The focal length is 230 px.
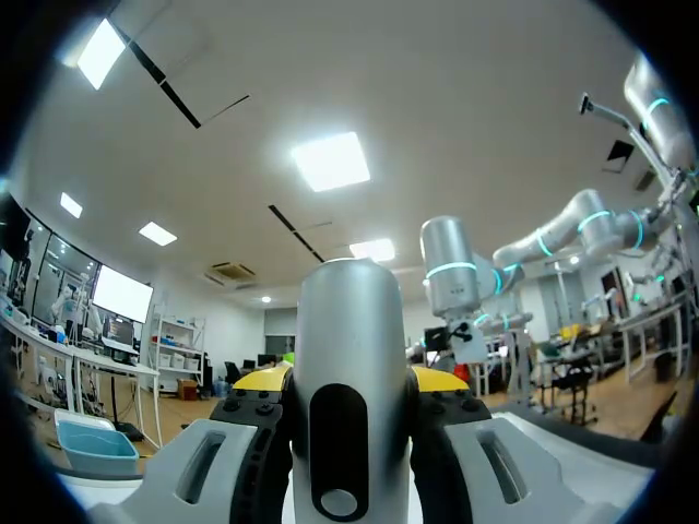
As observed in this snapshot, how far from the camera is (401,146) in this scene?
180.3 centimetres

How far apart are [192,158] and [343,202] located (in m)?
1.71

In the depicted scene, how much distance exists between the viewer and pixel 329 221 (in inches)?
110.60

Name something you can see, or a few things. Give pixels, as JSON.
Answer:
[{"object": "probe", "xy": [348, 326]}]

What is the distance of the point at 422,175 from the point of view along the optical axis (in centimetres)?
212.0

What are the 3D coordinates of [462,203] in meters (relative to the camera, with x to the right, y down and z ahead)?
(1.288, -0.805, 2.486)

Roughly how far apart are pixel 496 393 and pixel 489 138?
422.1 centimetres

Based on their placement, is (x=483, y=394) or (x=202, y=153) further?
(x=483, y=394)

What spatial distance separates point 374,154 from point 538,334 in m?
5.58

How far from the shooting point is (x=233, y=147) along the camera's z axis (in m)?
1.64

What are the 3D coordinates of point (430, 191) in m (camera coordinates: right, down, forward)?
(0.827, -0.865, 2.333)

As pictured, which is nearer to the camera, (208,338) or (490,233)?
(490,233)

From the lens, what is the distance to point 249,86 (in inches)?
44.63

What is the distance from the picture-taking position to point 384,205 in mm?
2570

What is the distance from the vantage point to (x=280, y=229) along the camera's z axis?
2.91 meters

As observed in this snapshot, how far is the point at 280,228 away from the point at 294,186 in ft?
2.74

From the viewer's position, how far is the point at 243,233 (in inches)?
114.56

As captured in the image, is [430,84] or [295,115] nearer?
[430,84]
